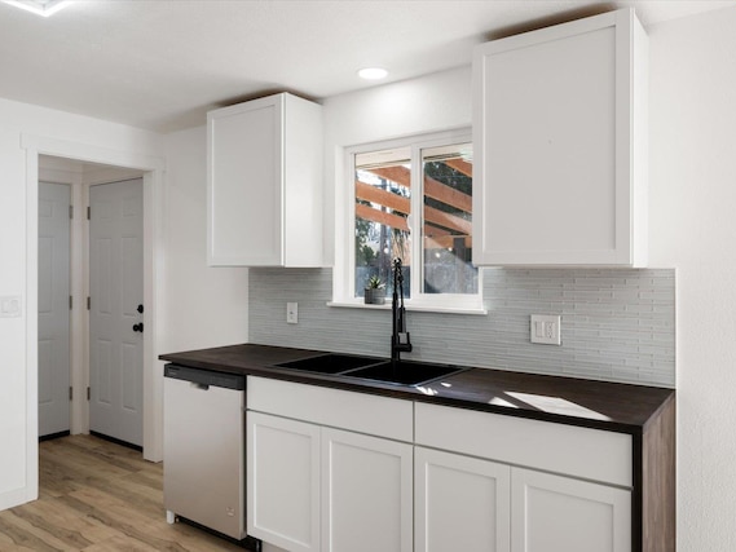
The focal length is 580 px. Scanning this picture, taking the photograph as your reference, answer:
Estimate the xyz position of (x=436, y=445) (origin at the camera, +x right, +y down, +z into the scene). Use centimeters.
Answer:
(25, 61, 210)

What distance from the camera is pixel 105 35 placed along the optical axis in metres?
2.33

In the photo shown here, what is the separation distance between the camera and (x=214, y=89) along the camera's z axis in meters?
3.01

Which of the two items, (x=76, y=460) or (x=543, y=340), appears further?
(x=76, y=460)

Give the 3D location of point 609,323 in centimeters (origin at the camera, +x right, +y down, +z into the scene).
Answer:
(96, 19, 232)

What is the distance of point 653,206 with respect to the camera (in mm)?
2241

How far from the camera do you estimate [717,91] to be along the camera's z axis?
2.11m

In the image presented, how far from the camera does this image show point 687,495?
7.10 ft

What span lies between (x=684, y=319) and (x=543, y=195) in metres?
0.70

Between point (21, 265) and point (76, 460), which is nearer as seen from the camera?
point (21, 265)

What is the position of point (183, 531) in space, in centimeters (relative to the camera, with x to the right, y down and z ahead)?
(-94, 130, 294)

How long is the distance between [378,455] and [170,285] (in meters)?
2.31

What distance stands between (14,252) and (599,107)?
3045mm

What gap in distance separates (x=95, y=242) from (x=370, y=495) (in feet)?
10.8

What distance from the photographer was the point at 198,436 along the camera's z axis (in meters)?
2.86

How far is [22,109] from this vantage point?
324 centimetres

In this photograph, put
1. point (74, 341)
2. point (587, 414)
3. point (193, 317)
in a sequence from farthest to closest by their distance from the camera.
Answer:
point (74, 341)
point (193, 317)
point (587, 414)

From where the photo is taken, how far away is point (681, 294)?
86.3 inches

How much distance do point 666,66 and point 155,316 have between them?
326cm

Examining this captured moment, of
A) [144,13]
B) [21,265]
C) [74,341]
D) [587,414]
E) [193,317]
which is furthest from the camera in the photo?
[74,341]

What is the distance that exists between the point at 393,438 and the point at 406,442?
59mm

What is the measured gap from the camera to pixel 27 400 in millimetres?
3267

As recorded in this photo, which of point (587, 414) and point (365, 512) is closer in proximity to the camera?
point (587, 414)
